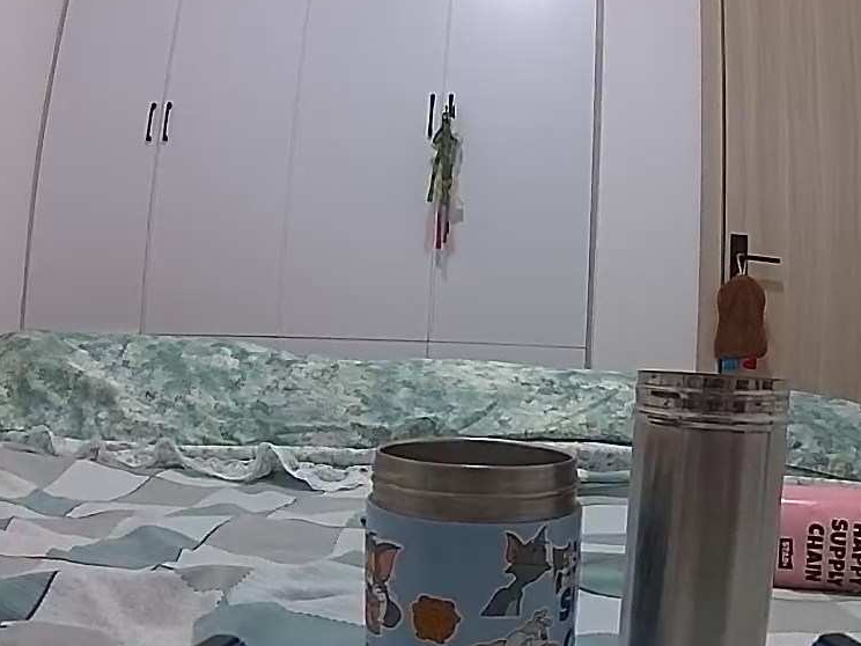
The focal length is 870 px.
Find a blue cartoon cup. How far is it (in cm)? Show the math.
Position in the image: (472, 597)
Endpoints: (363, 596), (576, 605)
Apparent span = √((576 - 363)² + (605 - 596)²) = 213 px
Physical span ≈ 7.9 cm
Distance = focal length × physical span / apparent span = 870 × 7.9 / 213 = 32.3 cm
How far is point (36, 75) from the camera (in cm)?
226.4
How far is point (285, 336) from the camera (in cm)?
237.6
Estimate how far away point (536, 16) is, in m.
2.361
